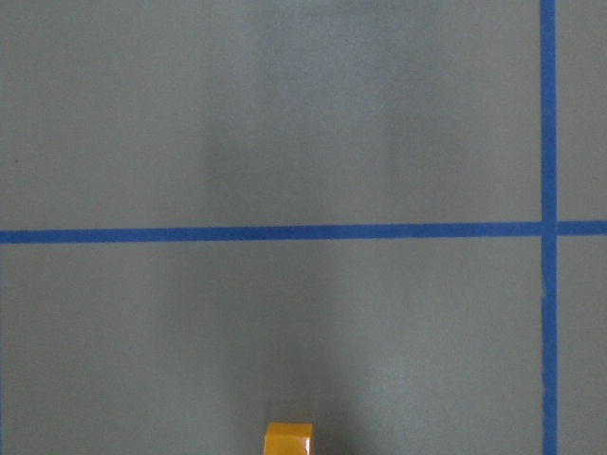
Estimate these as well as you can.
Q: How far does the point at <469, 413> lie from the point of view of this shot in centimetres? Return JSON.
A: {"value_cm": 30.1}
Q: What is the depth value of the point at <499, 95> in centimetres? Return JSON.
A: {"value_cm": 29.6}
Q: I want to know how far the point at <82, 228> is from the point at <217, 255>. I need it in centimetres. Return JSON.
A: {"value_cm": 10.2}
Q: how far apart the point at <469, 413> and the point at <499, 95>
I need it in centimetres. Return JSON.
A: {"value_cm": 21.8}
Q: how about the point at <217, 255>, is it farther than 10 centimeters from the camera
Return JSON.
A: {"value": true}
